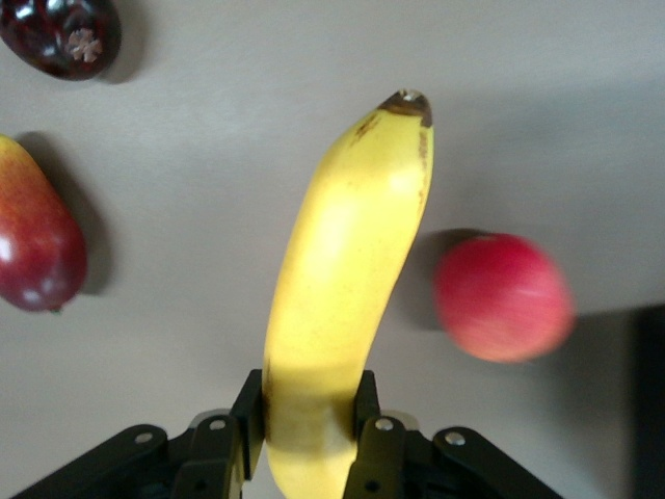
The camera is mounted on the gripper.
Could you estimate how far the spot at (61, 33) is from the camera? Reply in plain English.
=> Depth: 20.9 cm.
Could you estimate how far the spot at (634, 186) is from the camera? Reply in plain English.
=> Depth: 25.8 cm.
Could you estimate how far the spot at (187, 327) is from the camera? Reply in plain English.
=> Depth: 31.5 cm.
